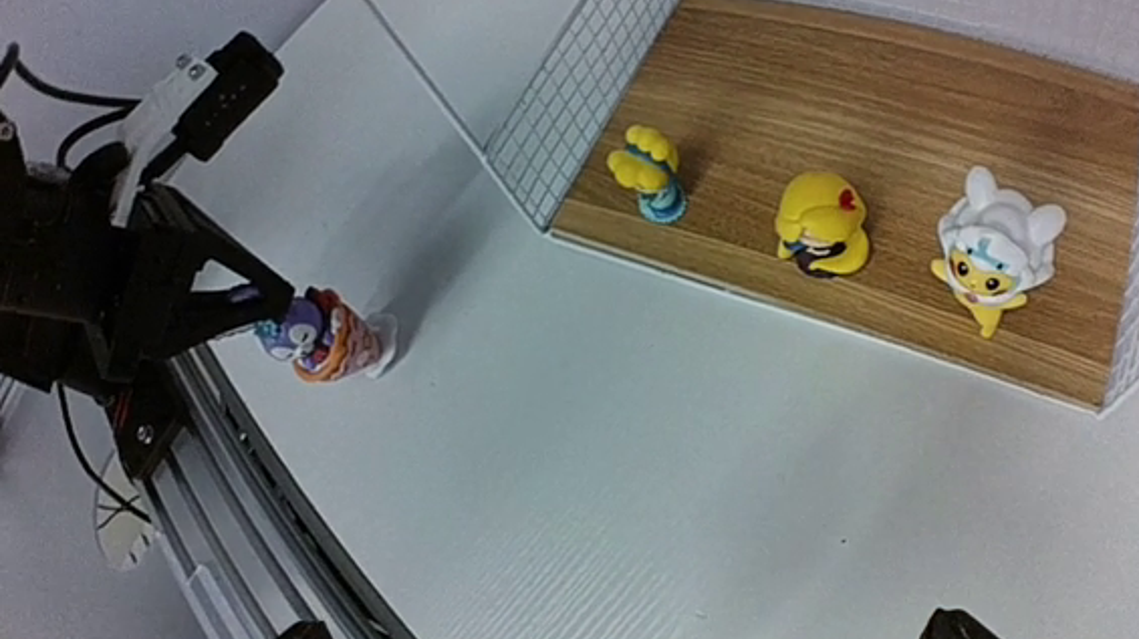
**Relative to the photo, should the yellow toy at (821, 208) be pushed down or up so it arrives at the bottom tier?**
up

**Please say whether the yellow toy is too wide for gripper fingers that open to 2 cm.**
Yes.

**Without touching the camera, which way should the bottom tier be moved sideways so that it's centred horizontally in the frame?**
left

**Horizontally speaking, does the yellow toy need to move left or right to be in the middle of the image?**
left

